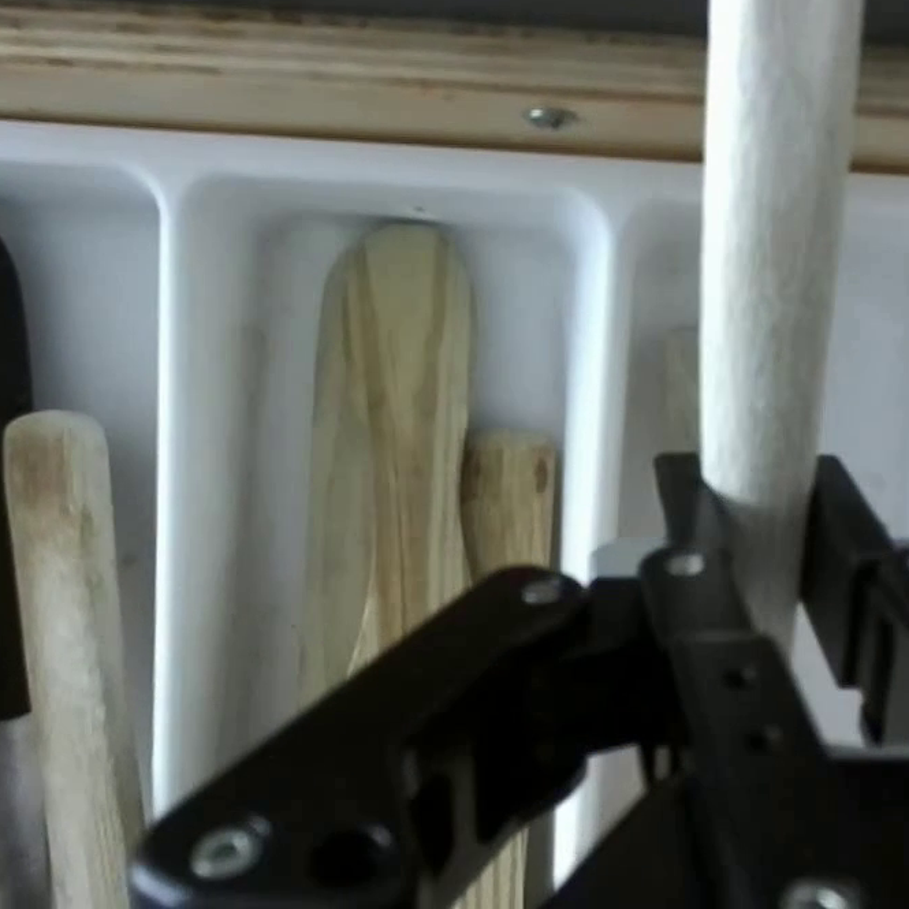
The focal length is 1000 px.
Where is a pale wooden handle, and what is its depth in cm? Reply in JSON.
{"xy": [58, 453], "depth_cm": 22.4}
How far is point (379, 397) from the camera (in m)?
0.23
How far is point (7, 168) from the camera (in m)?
0.21
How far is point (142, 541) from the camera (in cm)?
25.5
